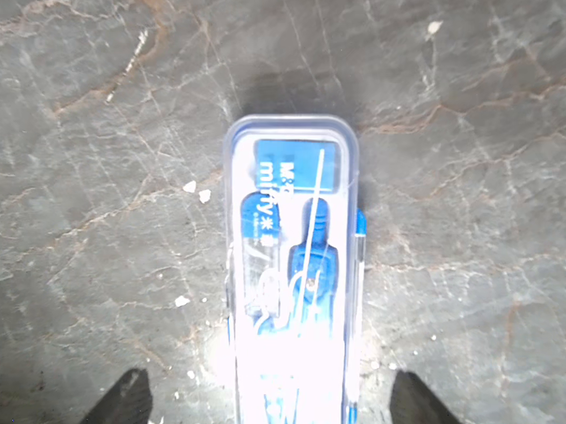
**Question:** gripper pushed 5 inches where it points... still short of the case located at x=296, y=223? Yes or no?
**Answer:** no

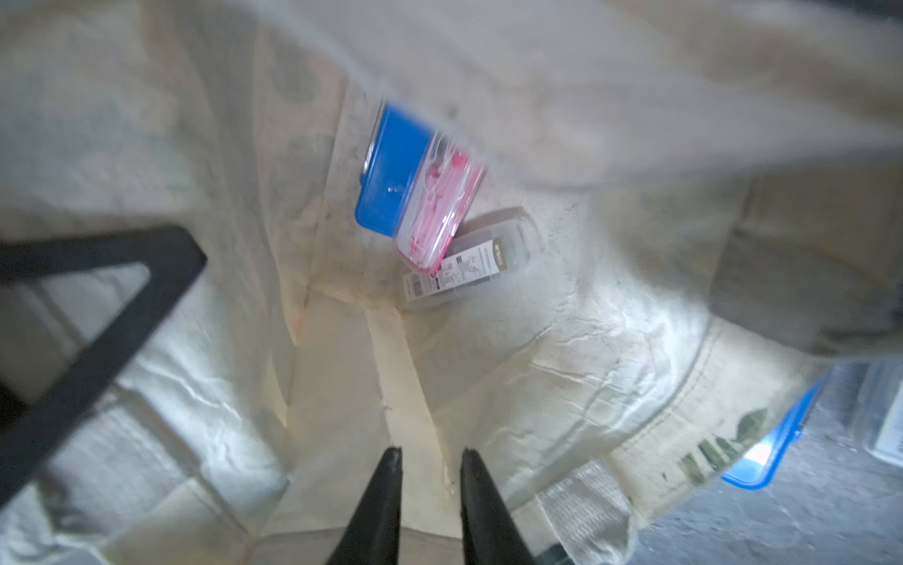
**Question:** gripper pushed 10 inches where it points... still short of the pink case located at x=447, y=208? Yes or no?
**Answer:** no

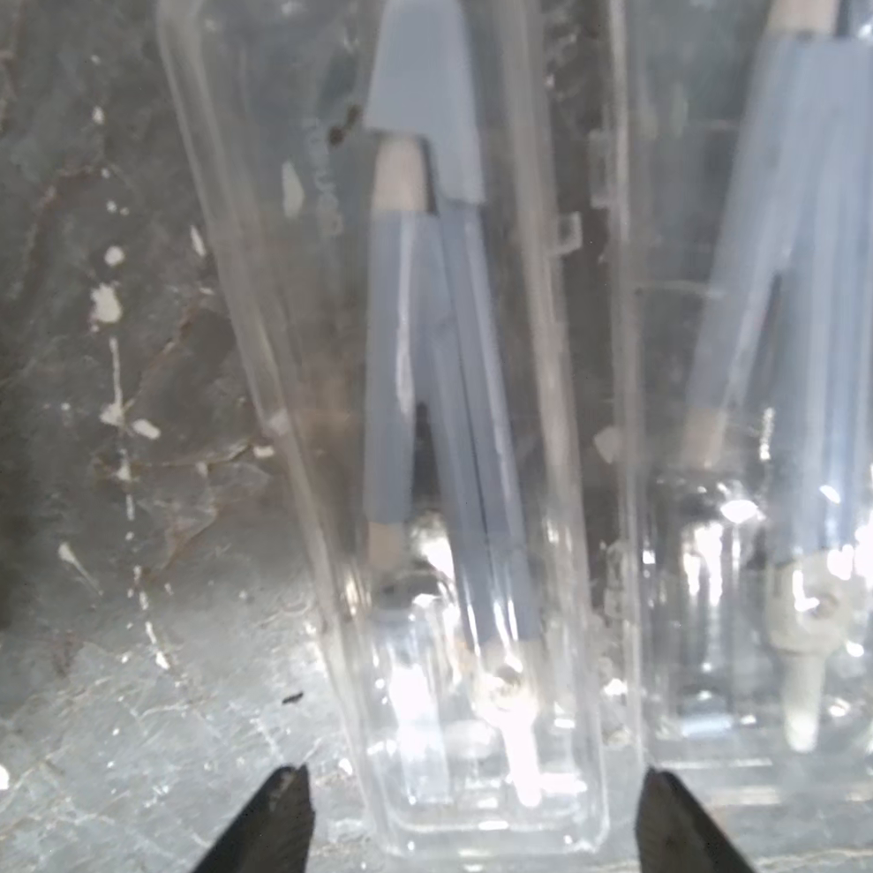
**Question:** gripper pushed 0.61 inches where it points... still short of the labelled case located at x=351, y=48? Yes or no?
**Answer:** yes

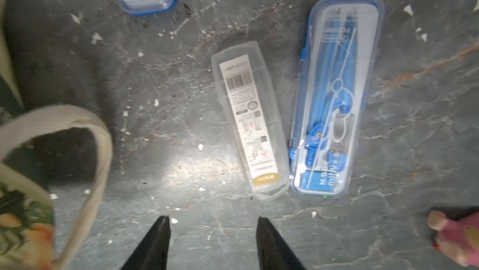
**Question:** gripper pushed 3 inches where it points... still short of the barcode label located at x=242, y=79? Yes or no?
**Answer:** yes

